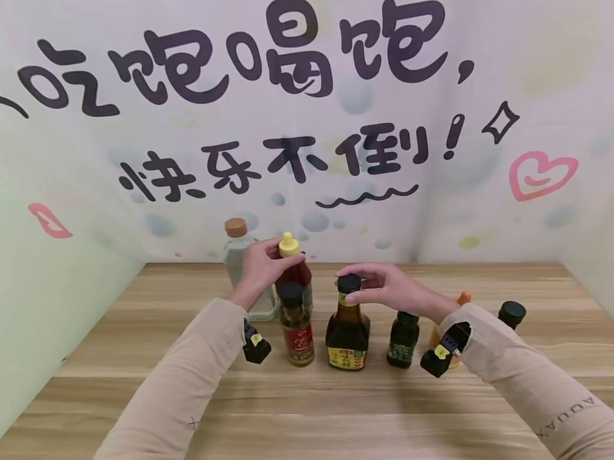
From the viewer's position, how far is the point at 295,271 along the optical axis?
0.515m

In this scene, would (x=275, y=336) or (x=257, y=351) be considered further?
(x=275, y=336)

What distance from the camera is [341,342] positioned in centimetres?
45.2

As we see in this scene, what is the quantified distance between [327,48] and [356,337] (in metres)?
0.459

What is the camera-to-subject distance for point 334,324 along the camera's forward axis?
0.451 metres

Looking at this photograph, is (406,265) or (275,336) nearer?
(275,336)

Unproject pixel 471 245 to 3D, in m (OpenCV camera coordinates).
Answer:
(0.381, 0.040, 0.676)

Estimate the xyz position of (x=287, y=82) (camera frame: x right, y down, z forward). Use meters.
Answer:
(-0.029, -0.246, 0.468)

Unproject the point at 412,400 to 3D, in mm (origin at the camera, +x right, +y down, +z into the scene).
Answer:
(162, 288, 452)

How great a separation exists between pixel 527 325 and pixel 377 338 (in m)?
0.312

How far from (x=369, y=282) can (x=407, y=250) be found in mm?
300

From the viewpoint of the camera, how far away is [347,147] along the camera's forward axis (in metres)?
0.524

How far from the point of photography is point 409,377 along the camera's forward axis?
48.6 cm

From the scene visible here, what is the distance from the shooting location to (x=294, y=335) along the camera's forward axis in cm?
46.3

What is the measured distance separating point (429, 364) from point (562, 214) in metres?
0.477

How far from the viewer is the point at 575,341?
0.516 m

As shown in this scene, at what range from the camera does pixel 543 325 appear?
560 mm

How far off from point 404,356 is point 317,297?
322 millimetres

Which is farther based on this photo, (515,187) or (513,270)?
(513,270)

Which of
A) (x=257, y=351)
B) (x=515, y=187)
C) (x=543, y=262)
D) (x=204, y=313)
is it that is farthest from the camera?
(x=543, y=262)

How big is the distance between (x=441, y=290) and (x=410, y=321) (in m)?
0.288

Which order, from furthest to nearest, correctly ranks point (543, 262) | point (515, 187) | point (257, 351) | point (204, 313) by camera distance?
point (543, 262), point (515, 187), point (257, 351), point (204, 313)

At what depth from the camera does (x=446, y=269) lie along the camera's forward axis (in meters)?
0.720
